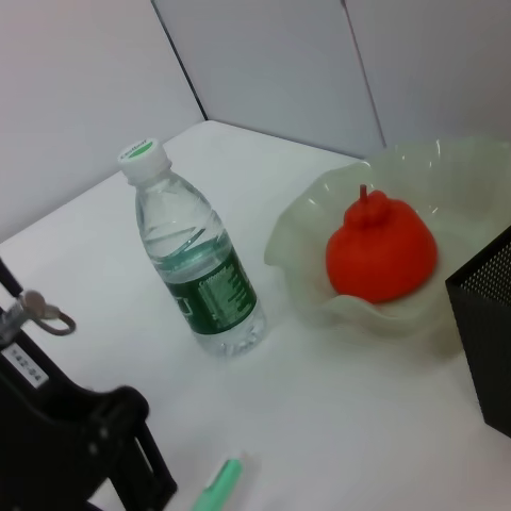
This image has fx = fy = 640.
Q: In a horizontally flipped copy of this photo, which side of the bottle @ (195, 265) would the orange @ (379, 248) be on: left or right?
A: Left
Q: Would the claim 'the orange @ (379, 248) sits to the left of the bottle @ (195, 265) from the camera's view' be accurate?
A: No
